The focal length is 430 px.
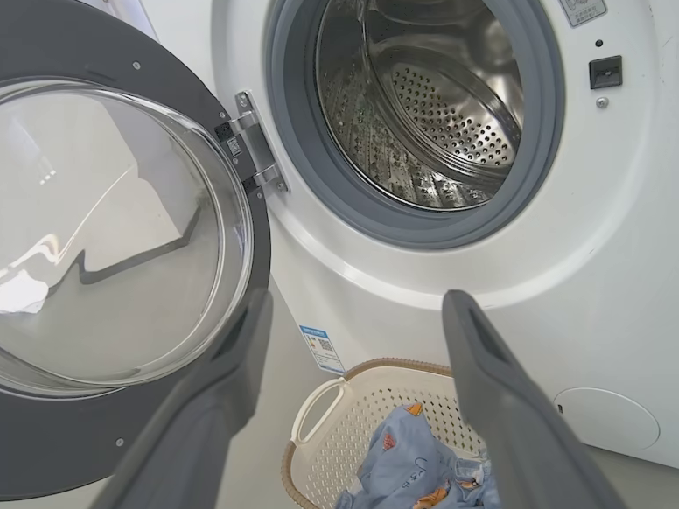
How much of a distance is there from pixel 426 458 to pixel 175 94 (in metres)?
0.48

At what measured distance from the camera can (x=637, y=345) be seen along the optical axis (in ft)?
1.27

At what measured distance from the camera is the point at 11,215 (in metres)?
0.40

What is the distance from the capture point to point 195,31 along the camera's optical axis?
47.1 cm

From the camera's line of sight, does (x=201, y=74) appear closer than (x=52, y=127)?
No

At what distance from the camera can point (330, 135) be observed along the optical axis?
0.54 meters

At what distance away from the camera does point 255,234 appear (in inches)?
21.60

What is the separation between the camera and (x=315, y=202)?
54.1cm

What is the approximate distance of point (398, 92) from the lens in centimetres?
67.9

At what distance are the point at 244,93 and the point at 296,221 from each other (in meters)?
0.18

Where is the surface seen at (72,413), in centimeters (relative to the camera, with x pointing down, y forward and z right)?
(14.7, 40.1, -24.9)

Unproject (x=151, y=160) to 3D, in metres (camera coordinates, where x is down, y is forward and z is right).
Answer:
(-0.104, 0.467, -0.208)

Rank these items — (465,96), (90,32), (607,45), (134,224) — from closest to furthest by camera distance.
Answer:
(607,45), (90,32), (134,224), (465,96)

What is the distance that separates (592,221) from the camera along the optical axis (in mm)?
359

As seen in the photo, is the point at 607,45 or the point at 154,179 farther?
the point at 154,179

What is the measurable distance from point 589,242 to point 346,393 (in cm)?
35.1

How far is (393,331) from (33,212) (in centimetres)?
43.4

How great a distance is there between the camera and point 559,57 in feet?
1.00

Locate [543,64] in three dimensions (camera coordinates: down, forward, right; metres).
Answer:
(-0.141, 0.309, 0.150)

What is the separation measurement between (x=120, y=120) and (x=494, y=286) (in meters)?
0.43

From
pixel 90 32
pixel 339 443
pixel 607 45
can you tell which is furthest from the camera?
pixel 339 443

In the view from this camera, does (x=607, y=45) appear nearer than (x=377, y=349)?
Yes

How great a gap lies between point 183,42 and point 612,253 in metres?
0.50
